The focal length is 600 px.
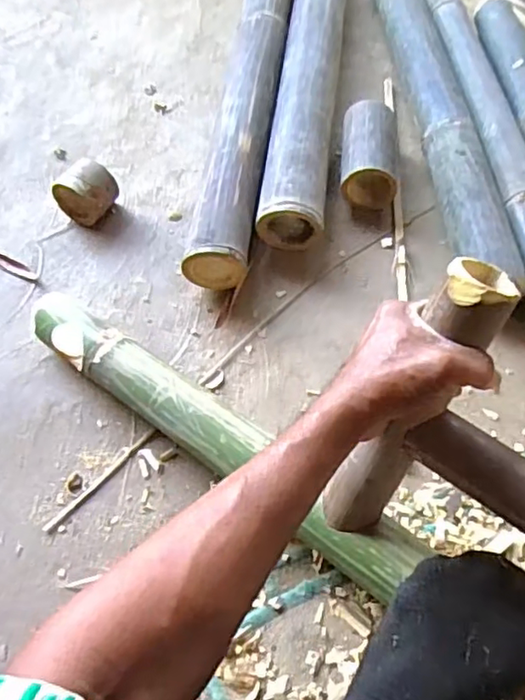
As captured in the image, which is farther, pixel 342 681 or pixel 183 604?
pixel 342 681

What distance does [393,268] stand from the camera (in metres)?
0.748

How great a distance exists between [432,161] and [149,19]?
58.0cm

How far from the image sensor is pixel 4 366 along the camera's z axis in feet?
2.430

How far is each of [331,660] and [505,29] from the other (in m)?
0.866

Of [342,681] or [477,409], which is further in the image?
[477,409]

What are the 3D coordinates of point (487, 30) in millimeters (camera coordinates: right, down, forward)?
(335, -477, 882)

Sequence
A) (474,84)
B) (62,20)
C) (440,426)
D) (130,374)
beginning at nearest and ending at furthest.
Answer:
(440,426) → (130,374) → (474,84) → (62,20)

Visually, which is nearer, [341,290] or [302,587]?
[302,587]

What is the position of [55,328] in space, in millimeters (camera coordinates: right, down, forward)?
(-235, -25, 698)

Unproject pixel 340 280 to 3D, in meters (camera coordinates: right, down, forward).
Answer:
(0.098, -0.087, 0.752)

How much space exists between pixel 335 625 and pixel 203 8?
0.972 meters

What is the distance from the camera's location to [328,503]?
0.544 meters

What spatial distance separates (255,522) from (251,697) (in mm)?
295

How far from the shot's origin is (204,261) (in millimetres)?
714

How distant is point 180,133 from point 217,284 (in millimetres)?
296

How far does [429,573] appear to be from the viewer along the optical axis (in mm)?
490

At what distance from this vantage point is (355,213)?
2.652 feet

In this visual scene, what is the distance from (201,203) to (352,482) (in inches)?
15.61

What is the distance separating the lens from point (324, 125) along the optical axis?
0.800 meters

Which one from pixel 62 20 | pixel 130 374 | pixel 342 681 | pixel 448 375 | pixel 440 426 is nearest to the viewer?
pixel 448 375

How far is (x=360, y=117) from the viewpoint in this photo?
795 millimetres

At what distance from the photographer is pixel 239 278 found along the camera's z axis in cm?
73.3
